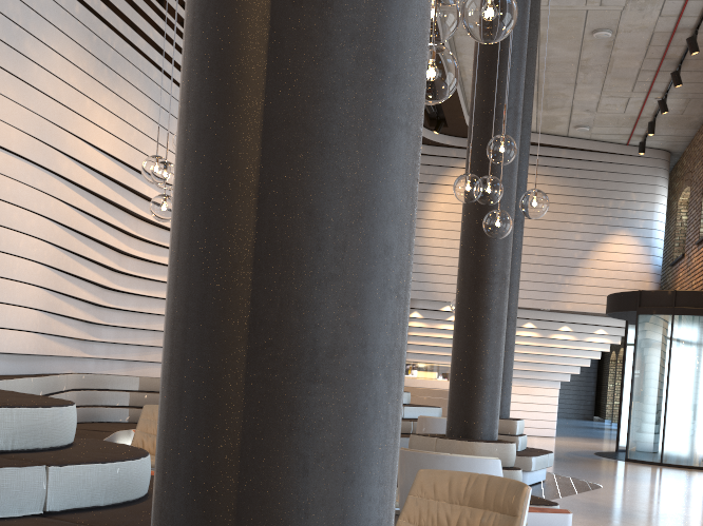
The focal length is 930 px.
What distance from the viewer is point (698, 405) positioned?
14153 mm

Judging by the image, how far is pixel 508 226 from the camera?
5.33 meters

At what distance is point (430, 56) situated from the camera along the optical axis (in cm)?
271

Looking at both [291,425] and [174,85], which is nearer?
[291,425]

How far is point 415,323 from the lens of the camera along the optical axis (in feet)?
63.2

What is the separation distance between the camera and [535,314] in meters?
19.6

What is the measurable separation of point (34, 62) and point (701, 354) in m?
10.8

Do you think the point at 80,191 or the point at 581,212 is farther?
the point at 581,212

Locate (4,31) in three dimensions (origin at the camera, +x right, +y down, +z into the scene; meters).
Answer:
(-2.40, -1.59, 6.81)

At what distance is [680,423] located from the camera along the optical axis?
1421cm

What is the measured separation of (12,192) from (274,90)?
6057 mm

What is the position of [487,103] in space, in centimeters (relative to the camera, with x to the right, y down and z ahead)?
(95, -110, 673)

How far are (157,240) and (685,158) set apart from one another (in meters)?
12.8

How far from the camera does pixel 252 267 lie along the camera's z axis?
4.21ft

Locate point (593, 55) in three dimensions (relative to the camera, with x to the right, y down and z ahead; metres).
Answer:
(3.65, -3.09, 14.50)

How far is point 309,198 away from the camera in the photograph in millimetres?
1294

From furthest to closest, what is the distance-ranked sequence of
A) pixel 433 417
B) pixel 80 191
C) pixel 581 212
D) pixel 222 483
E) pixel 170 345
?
pixel 581 212, pixel 433 417, pixel 80 191, pixel 170 345, pixel 222 483

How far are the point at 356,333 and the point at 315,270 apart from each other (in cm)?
11

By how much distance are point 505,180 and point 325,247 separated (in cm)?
552

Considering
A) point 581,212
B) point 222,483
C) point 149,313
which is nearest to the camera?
point 222,483

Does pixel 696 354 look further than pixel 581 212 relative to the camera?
No

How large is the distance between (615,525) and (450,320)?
39.7 ft

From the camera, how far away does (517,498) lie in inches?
128
